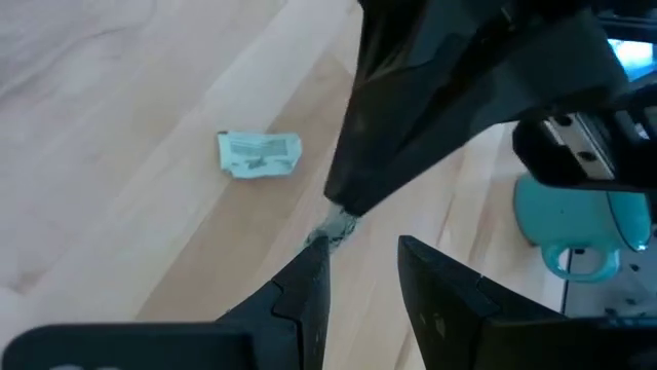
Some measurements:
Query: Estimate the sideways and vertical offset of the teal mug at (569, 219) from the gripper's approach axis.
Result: It's 24.0 cm to the right and 9.4 cm down.
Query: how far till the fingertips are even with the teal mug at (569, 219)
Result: The teal mug at (569, 219): 21.9 cm.
